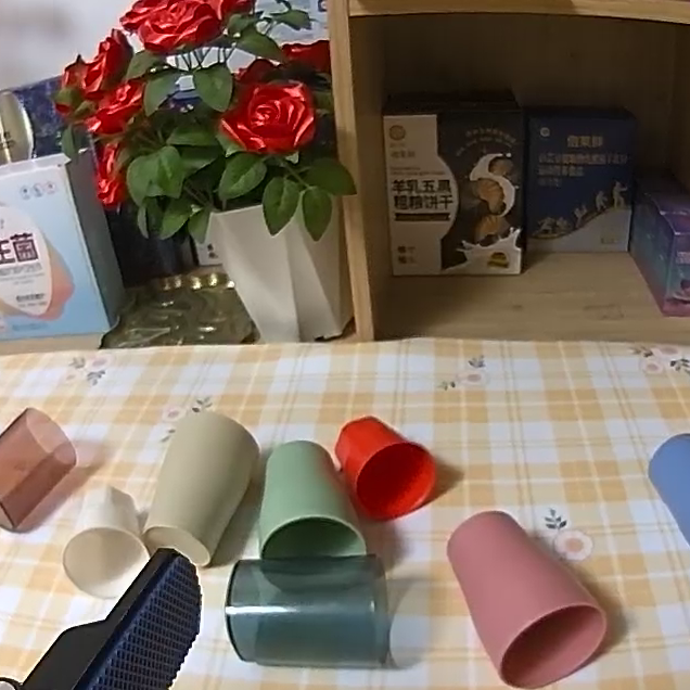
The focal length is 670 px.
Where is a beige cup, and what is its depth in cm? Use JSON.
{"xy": [208, 464], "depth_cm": 47.8}
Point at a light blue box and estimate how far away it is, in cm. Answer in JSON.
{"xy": [21, 248], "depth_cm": 74.4}
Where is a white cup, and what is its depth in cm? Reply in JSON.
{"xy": [105, 552], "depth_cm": 43.5}
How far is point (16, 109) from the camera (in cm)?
74.4
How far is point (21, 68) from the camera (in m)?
0.872
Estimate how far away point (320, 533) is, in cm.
45.1
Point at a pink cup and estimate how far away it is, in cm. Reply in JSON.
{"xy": [503, 567], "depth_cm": 39.1}
